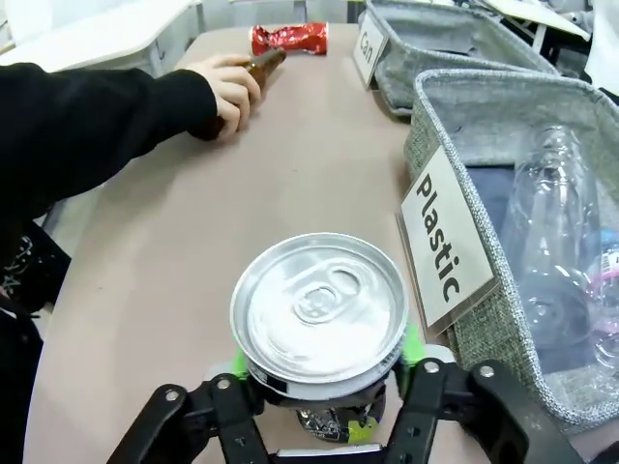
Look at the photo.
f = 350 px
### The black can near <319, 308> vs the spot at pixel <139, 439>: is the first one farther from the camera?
Yes.

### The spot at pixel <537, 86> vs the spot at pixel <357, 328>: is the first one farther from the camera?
Yes.

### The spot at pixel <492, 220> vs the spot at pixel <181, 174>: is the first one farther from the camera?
No.

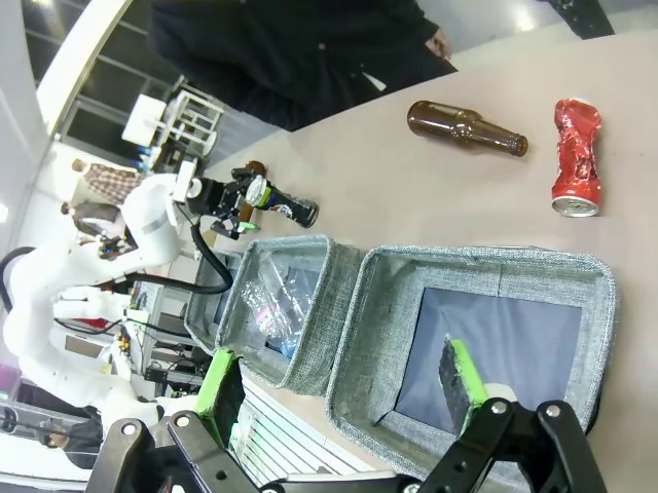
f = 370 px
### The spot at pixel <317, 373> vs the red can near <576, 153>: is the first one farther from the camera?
Yes.

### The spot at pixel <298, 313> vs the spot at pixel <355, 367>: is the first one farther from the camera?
Yes.

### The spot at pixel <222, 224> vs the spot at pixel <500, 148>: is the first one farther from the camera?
Yes.

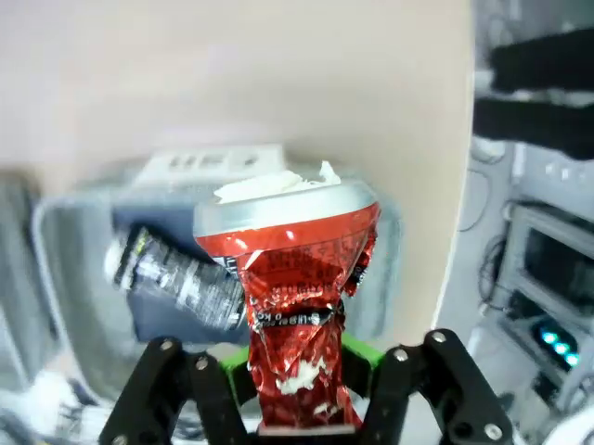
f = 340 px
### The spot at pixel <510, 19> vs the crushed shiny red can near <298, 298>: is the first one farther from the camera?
Yes.

